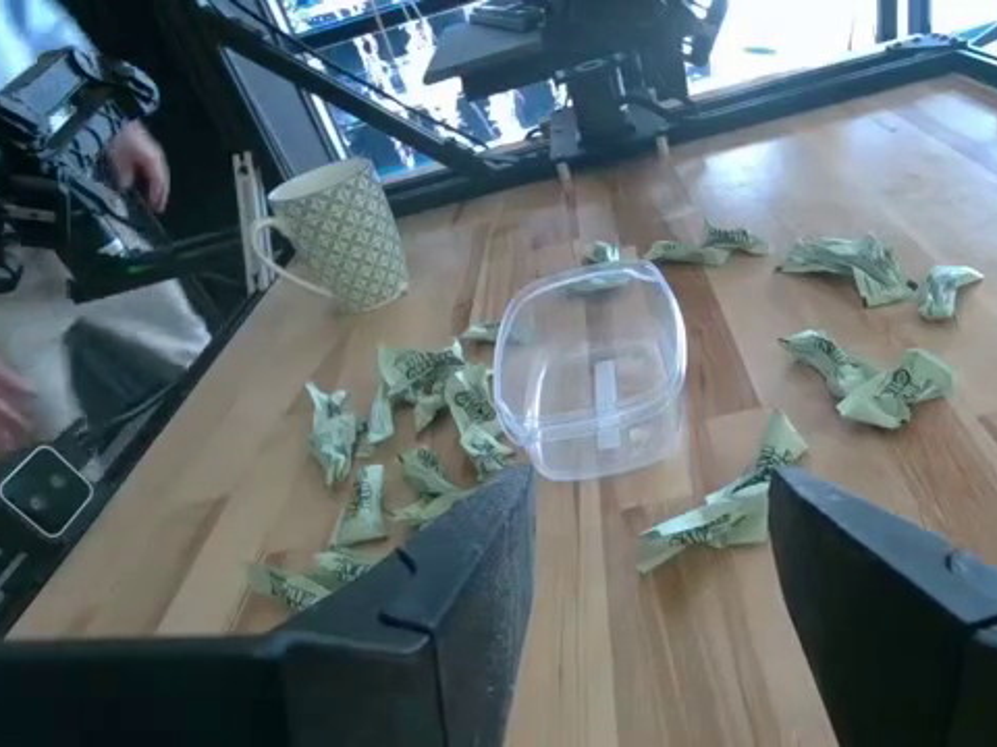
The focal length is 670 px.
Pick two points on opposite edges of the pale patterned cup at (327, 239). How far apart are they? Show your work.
Actual size: about 11.9 cm
Edge pixels: (301, 174), (355, 309)
Size in pixels = sqrt((355 - 301)^2 + (309 - 174)^2) = 145 px
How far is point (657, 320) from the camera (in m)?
0.41
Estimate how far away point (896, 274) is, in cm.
39.8
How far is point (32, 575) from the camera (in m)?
0.37
